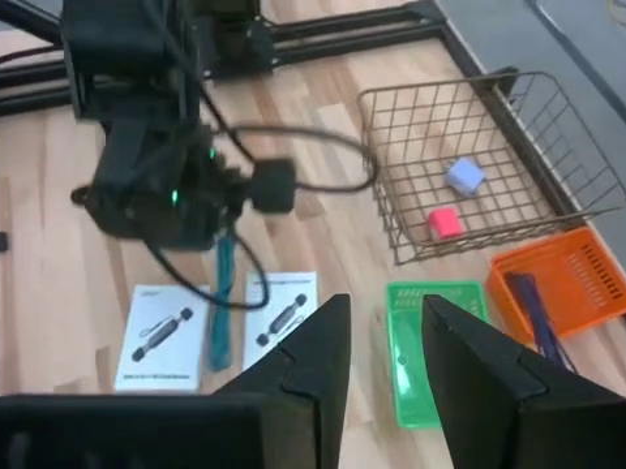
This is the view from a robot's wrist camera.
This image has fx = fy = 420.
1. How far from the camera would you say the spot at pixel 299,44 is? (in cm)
71.7
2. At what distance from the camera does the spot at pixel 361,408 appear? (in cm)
46.6
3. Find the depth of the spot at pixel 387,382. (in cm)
48.0
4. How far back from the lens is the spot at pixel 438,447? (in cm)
44.9
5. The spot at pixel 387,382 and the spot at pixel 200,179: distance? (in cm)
30.5
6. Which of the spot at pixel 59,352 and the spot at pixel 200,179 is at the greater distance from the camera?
spot at pixel 59,352
